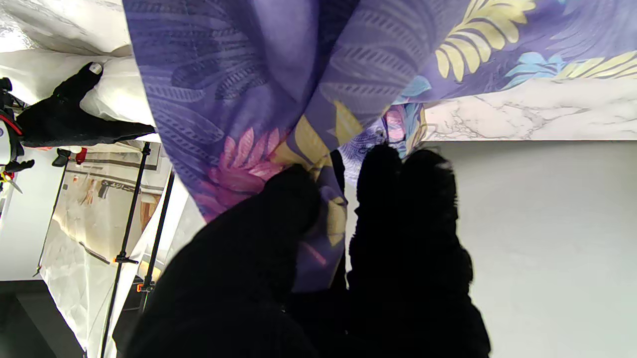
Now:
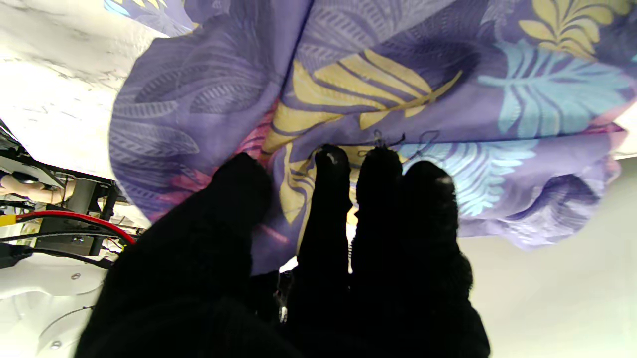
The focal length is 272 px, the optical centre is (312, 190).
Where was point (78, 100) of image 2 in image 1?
out of view
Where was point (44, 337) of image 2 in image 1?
out of view
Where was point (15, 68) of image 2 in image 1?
out of view
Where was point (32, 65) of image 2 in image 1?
out of view
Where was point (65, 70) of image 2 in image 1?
out of view
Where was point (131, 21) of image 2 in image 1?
out of view
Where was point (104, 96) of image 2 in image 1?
out of view
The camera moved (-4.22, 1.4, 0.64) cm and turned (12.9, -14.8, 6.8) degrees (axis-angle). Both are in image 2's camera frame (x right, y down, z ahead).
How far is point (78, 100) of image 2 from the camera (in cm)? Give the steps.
Same point in image 1: out of view, so can't triangulate
Estimated depth: about 38.1 cm
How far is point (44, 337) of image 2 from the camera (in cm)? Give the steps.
Same point in image 1: out of view, so can't triangulate
Estimated depth: about 20.9 cm
